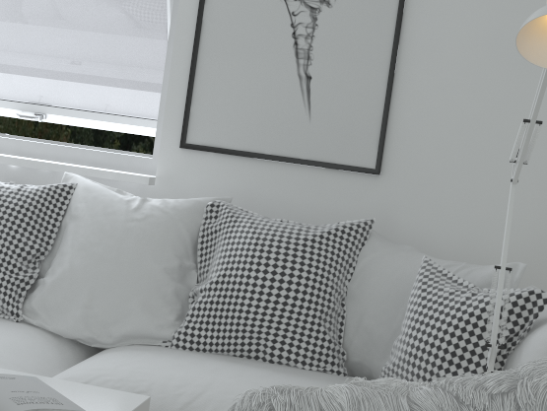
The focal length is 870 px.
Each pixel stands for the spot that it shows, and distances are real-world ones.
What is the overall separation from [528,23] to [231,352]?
4.76ft

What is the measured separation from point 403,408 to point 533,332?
802 millimetres

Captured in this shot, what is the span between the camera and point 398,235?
302 centimetres

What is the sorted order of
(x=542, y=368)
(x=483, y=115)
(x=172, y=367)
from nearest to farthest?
(x=542, y=368) < (x=172, y=367) < (x=483, y=115)

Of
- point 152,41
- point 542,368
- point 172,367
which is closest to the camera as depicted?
point 542,368

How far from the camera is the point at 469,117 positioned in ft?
9.75

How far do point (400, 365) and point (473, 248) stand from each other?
0.85 metres

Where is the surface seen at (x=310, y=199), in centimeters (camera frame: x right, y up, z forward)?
(13, 2, 307)

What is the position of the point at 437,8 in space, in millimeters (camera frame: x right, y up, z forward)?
(558, 673, 2981)

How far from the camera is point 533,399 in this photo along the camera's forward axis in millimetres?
1350

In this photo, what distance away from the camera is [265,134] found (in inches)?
121

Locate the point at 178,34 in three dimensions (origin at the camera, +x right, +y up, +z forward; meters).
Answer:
(-0.34, 0.61, 3.13)

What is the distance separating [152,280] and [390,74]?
1.09m

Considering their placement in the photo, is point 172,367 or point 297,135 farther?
point 297,135

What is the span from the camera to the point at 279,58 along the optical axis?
3.07 metres

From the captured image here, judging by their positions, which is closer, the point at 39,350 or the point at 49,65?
the point at 39,350

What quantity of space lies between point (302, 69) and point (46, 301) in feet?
3.86

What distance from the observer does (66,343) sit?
258cm

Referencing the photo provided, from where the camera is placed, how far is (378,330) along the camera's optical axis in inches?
98.4

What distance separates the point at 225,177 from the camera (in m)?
3.12

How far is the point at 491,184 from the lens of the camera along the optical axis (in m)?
2.97

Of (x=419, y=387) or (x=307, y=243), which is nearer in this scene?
(x=419, y=387)

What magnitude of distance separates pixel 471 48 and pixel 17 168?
1.70 m
